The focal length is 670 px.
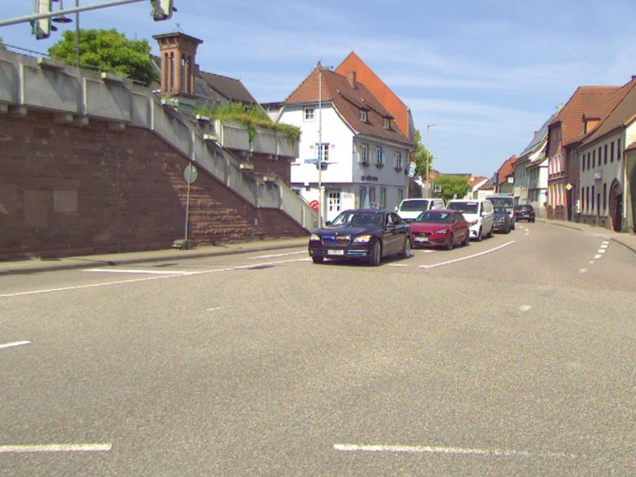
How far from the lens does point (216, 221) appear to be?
2667 cm

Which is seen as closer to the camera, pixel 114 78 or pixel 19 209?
pixel 19 209

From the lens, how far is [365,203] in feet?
150

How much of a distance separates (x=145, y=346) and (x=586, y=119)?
58.4 m

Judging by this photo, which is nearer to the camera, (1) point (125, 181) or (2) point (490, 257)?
(2) point (490, 257)

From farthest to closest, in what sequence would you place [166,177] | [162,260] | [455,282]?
1. [166,177]
2. [162,260]
3. [455,282]

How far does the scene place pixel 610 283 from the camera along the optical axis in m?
14.5

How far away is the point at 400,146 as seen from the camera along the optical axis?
50.9m

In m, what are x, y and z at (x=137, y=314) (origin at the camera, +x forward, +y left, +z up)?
(8.70, 2.35, -0.95)

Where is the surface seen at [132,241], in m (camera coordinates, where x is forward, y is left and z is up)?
(22.41, 6.22, -0.10)

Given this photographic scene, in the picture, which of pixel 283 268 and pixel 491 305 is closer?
pixel 491 305

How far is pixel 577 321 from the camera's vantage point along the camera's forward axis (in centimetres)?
939

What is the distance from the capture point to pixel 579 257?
21026 millimetres

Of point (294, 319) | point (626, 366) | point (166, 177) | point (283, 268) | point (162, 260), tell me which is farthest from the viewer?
point (166, 177)

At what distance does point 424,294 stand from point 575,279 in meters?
5.15

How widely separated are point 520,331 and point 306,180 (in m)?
37.1

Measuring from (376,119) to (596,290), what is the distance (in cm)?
3625

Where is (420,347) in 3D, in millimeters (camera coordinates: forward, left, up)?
(7239, -1099, -1120)

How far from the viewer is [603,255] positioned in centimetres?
2164

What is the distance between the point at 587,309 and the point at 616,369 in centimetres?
409

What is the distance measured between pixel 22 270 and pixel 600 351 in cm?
1265

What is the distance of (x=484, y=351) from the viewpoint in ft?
23.8

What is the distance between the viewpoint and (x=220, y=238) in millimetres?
26816
